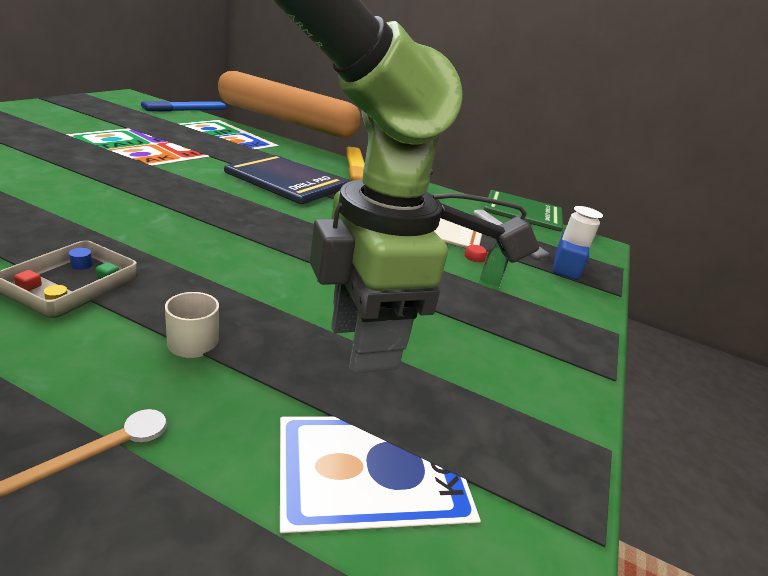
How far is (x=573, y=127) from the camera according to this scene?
2.194 metres

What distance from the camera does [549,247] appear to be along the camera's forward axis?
1.041m

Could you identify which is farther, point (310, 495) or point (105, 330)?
point (105, 330)

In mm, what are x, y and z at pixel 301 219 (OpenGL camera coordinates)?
(-154, 128, -952)

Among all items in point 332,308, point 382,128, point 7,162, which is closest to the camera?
point 382,128

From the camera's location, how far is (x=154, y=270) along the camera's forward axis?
72.0 centimetres

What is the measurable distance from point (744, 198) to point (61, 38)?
2.732 meters

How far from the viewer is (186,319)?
0.559 m

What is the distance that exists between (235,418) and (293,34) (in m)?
2.481

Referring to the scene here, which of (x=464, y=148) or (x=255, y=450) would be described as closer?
(x=255, y=450)

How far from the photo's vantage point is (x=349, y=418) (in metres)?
0.542

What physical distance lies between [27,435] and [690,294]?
2.484 metres

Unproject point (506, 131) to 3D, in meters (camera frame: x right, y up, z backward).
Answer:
(0.557, 0.712, -2.314)

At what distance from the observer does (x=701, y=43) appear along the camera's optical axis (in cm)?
190.0

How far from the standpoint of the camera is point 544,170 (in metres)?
2.315

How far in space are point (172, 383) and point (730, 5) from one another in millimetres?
2243

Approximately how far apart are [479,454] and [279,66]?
8.465 ft

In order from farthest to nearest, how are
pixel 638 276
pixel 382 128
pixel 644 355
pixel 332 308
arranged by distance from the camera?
pixel 638 276, pixel 644 355, pixel 332 308, pixel 382 128

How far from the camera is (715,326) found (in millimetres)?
2285

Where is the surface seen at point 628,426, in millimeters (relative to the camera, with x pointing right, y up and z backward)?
(847, -480, -1763)

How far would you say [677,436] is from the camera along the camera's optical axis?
5.781 ft

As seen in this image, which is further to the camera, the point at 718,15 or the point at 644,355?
the point at 644,355

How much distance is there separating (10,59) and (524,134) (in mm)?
2011
